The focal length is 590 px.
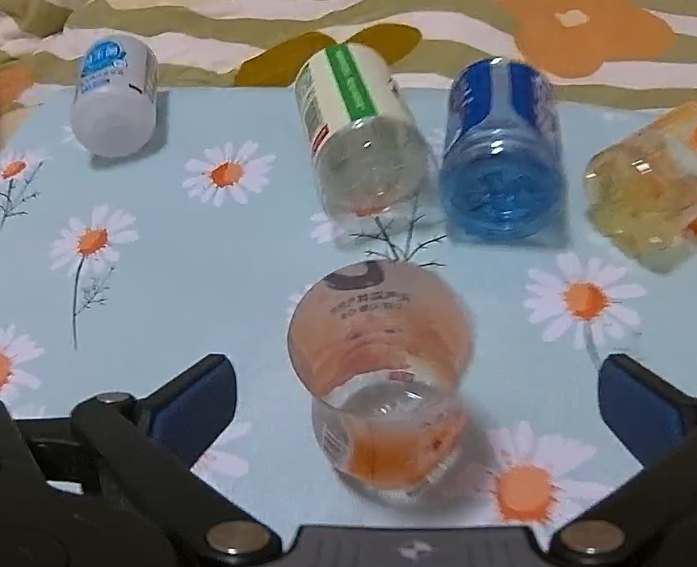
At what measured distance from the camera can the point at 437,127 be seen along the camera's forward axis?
0.378 meters

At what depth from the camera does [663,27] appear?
0.716 m

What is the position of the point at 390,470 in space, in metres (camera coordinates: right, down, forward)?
(0.014, 0.066, 0.206)

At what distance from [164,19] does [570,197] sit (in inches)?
30.89

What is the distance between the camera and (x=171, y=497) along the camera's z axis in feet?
0.227

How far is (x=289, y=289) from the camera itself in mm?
309

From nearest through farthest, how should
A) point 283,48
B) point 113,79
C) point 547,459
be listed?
point 547,459 < point 113,79 < point 283,48

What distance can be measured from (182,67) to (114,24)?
0.197m

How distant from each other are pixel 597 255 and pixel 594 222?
24 millimetres

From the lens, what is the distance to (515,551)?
0.057 meters

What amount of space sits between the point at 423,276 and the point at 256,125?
24.3 centimetres

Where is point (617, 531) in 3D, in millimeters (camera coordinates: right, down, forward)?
(28, 28, 57)

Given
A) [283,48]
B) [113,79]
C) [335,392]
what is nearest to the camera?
[335,392]

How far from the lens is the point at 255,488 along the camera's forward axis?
0.813ft

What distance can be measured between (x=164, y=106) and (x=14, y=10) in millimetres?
774

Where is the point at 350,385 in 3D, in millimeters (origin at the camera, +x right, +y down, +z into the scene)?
(0, 31, 182)

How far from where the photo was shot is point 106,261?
1.107ft

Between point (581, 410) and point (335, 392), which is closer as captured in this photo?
point (335, 392)

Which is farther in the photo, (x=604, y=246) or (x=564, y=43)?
(x=564, y=43)

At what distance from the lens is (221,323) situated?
11.91 inches

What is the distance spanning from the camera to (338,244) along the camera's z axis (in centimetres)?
32.5

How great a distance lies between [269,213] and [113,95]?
134 mm

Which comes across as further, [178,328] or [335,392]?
[178,328]
